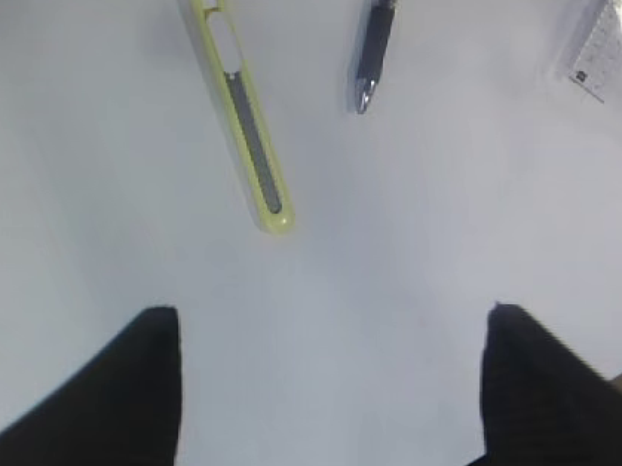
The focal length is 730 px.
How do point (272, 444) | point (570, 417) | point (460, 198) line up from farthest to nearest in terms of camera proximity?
point (460, 198)
point (272, 444)
point (570, 417)

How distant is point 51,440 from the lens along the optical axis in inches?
3.24

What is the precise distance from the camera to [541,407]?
0.095 m

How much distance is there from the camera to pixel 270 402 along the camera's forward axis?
33.4 cm

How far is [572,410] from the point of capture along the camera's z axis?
0.287ft

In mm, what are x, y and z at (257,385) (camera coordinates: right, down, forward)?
(-24, 67, 333)

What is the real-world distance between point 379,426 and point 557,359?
26.0 centimetres

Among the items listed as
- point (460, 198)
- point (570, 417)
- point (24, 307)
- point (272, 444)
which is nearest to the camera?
point (570, 417)

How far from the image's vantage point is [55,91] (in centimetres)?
31.1

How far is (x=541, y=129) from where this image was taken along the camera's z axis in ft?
1.254

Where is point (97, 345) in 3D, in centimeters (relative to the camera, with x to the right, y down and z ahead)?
(-8.9, 4.6, 31.3)

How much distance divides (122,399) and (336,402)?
0.260 m

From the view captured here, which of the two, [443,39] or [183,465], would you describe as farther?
[443,39]

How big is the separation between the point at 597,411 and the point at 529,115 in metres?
0.315

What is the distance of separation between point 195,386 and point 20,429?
24.4 cm

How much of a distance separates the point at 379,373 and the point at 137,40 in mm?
189

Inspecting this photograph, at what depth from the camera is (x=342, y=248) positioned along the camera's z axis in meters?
0.347

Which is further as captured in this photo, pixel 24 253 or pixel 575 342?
pixel 575 342

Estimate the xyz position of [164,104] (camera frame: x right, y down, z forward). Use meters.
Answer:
(-0.066, -0.057, 0.324)

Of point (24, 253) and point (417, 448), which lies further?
point (417, 448)

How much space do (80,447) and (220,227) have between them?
0.251m

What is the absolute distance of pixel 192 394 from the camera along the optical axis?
0.324 metres

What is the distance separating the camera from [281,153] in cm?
33.9
